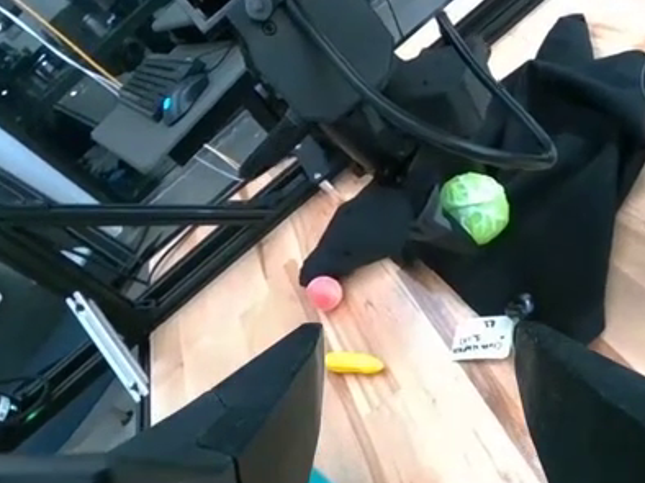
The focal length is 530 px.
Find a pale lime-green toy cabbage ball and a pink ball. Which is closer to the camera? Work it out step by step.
Pale lime-green toy cabbage ball: pixel (473, 202), depth ≈ 42.0 cm
Pink ball: pixel (324, 292), depth ≈ 51.4 cm
Depths: 42.0 < 51.4
Closer to the camera: pale lime-green toy cabbage ball
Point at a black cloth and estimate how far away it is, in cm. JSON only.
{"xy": [547, 259], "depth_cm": 39.9}
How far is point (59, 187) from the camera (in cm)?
330.3
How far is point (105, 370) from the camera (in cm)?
71.5
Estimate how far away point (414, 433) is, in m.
0.385
